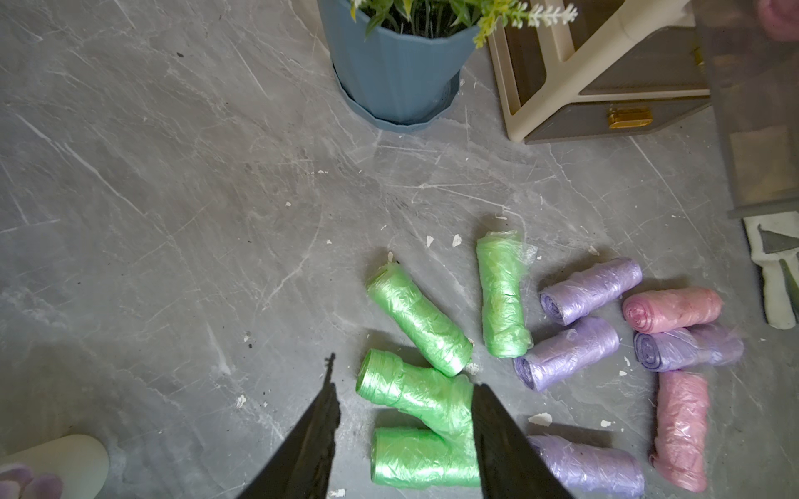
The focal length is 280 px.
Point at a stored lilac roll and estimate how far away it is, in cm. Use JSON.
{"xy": [595, 286], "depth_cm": 27.5}
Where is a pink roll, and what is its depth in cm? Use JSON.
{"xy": [664, 310], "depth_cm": 28.7}
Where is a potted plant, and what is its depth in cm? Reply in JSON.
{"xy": [400, 53], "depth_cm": 17.7}
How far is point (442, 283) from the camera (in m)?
0.280
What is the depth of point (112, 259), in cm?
22.8
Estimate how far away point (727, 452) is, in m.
0.322
